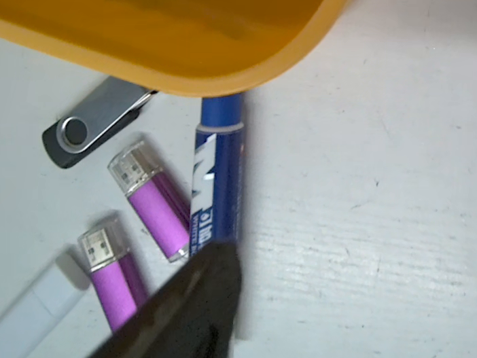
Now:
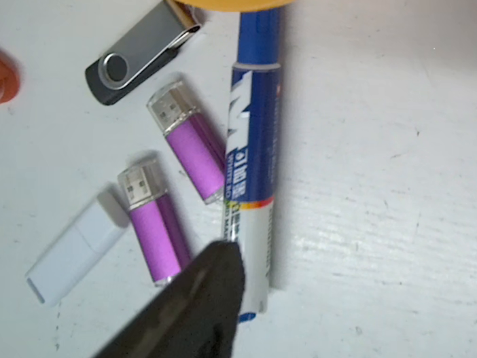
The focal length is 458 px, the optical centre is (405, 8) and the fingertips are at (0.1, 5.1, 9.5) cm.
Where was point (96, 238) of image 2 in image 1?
[54, 302]
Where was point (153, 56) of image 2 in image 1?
[115, 119]
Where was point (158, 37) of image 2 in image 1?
[120, 100]
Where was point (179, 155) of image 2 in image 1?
[142, 214]
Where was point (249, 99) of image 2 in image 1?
[213, 161]
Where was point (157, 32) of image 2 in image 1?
[119, 95]
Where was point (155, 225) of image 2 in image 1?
[118, 286]
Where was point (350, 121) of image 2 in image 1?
[312, 174]
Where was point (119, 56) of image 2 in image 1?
[78, 120]
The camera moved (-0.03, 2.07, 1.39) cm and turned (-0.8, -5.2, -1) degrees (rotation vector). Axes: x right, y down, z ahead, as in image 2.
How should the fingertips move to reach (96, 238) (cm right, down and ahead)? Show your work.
In image 1: (54, 302)
Lens distortion: small, but non-square pixels can throw off triangulation
Depth ~ 20.1 cm
Right of the camera ~ -13.6 cm
Down from the camera ~ 9.5 cm
From the fingertips = (right, down, depth) - fingertips = (-13.6, 9.5, 20.1) - (0.1, 5.1, 9.5) = (-13.7, 4.4, 10.6) cm
Between the fingers? no
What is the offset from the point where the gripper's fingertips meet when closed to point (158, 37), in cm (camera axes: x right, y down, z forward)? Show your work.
In image 1: (120, 100)
Lens distortion: small, but non-square pixels can throw off triangulation
Depth ~ 19.2 cm
Right of the camera = (x - centre x) * depth / focal length = (158 - 405) * 19.2 / 458 = -10.4 cm
Down from the camera = (y - centre y) * depth / focal length = (37 - 8) * 19.2 / 458 = 1.2 cm
From the fingertips = (right, down, depth) - fingertips = (-10.4, 1.2, 19.2) - (0.1, 5.1, 9.5) = (-10.5, -3.9, 9.7) cm
Between the fingers? no
